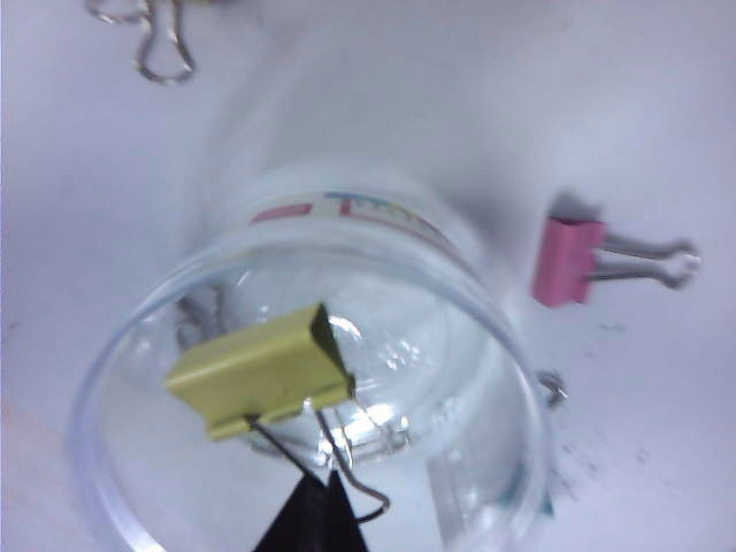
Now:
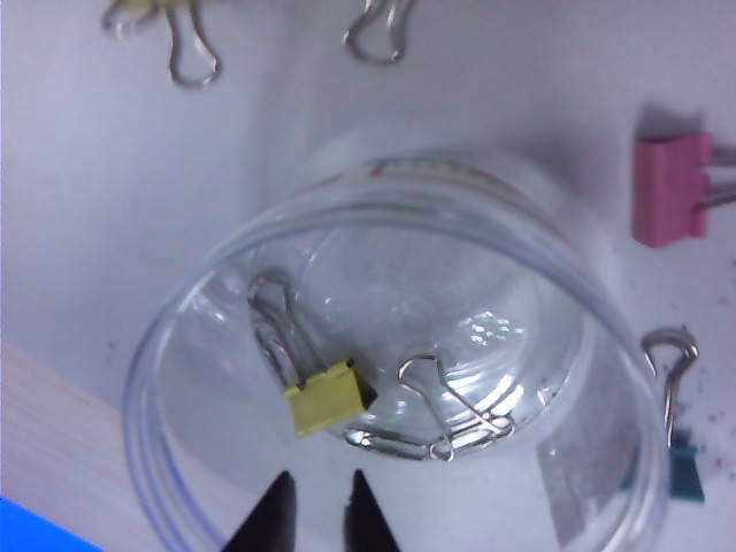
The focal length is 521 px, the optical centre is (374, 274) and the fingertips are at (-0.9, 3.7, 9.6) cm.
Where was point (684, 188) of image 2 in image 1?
[580, 262]
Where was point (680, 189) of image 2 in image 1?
[576, 263]
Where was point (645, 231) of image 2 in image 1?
[542, 292]
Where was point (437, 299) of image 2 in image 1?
[363, 327]
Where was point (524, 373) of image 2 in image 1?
[424, 397]
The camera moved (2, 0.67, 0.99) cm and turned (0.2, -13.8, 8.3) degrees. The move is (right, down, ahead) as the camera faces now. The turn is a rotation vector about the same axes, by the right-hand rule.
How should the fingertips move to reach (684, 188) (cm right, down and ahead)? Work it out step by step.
Same point in image 1: (580, 262)
Lens distortion: small
With the camera's turn undone = (580, 262) rotated by (-0.2, 13.8, -8.3) degrees = (739, 219)
Shift in x = 739 − 684 = 55 px
Pixels from centre = 739 − 374 = 365 px
Depth = (focal length × move right − pixels from centre × move ahead) ÷ shift = (521 × 2 − 365 × 0.99) ÷ 55 = (1042 − 361.35) ÷ 55 = 680.65 ÷ 55 = 12.4 cm
Right of the camera = (x − centre x) × depth ÷ focal length = (684 − 374) × 12.4 ÷ 521 = 7.4 cm
Down from the camera = (y − centre y) × depth ÷ focal length = (188 − 274) × 12.4 ÷ 521 = -2.0 cm
Offset = (right, down, depth) − fingertips = (7.4, -2.0, 12.4) − (-0.9, 3.7, 9.6) = (8.3, -5.7, 2.8) cm
Would the fingertips close on that exact spot? no
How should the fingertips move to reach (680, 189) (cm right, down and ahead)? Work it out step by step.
Same point in image 1: (576, 263)
Lens distortion: small
With the camera's turn undone = (576, 263) rotated by (-0.2, 13.8, -8.3) degrees = (734, 220)
Shift in x = 734 − 680 = 54 px
Pixels from centre = 734 − 374 = 360 px
Depth = (focal length × move right − pixels from centre × move ahead) ÷ shift = (521 × 2 − 360 × 0.99) ÷ 54 = (1042 − 356.4) ÷ 54 = 685.6 ÷ 54 = 12.7 cm
Right of the camera = (x − centre x) × depth ÷ focal length = (680 − 374) × 12.7 ÷ 521 = 7.5 cm
Down from the camera = (y − centre y) × depth ÷ focal length = (189 − 274) × 12.7 ÷ 521 = -2.1 cm
Offset = (right, down, depth) − fingertips = (7.5, -2.1, 12.7) − (-0.9, 3.7, 9.6) = (8.4, -5.8, 3.1) cm
Would the fingertips close on that exact spot? no
